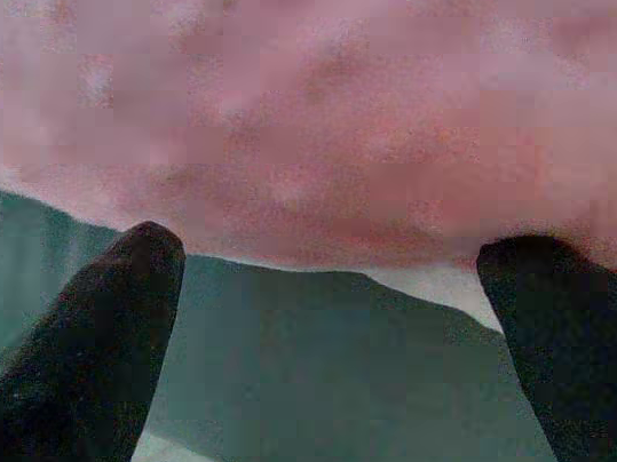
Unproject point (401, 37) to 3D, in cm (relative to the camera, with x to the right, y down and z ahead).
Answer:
(1.4, -2.9, 6.9)

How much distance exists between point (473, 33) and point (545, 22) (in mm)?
12

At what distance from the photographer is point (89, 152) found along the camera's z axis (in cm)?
10.0

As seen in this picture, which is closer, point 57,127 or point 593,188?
point 593,188

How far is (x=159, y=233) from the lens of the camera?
0.085 m

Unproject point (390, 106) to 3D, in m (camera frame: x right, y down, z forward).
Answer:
(0.013, -0.019, 0.072)

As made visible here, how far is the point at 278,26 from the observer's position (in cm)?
7.2

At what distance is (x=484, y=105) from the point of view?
0.229ft

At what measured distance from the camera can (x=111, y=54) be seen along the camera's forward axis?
0.267 ft

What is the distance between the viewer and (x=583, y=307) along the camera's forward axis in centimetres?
7.2

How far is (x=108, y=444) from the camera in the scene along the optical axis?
6.7 cm

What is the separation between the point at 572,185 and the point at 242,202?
0.197ft

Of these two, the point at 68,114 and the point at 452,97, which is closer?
the point at 452,97

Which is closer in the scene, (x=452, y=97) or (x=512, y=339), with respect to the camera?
(x=452, y=97)

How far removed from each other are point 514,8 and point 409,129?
0.078 ft

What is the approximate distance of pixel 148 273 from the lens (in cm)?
8.0

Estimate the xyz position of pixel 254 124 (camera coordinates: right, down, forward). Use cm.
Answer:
(-0.9, -1.9, 7.9)

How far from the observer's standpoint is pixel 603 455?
0.220 feet

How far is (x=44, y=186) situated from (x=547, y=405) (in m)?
0.126

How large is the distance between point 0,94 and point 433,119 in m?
0.092
